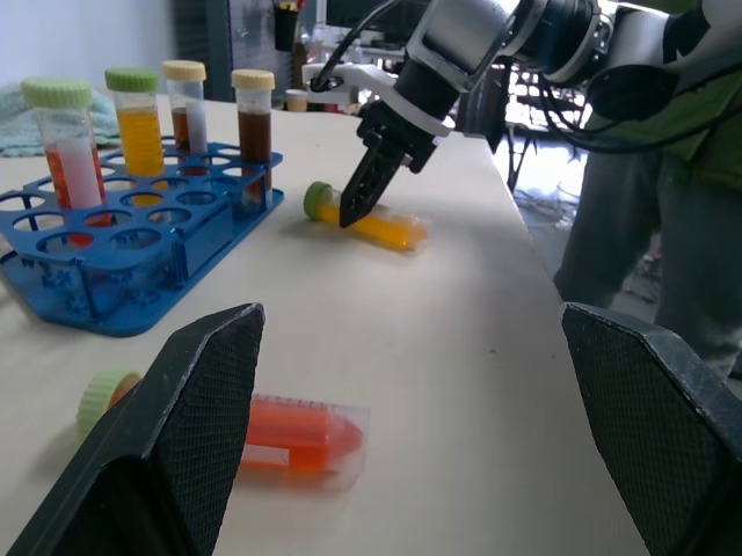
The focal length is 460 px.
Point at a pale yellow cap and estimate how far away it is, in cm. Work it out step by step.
Position in the image: (256, 80)
Edges: (232, 79), (274, 79)
Span in the image = 274 - 232 = 42 px
True span ≈ 3.4 cm
Depth = focal length * true span / span in the image = 460 * 3.4 / 42 = 37.2 cm
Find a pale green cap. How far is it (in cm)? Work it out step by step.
Position in the image: (122, 80)
Edges: (106, 79), (158, 79)
Span in the image = 158 - 106 = 52 px
True span ≈ 3.4 cm
Depth = focal length * true span / span in the image = 460 * 3.4 / 52 = 30.1 cm
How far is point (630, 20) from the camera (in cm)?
36.1
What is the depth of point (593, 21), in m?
0.356
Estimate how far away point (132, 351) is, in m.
0.248
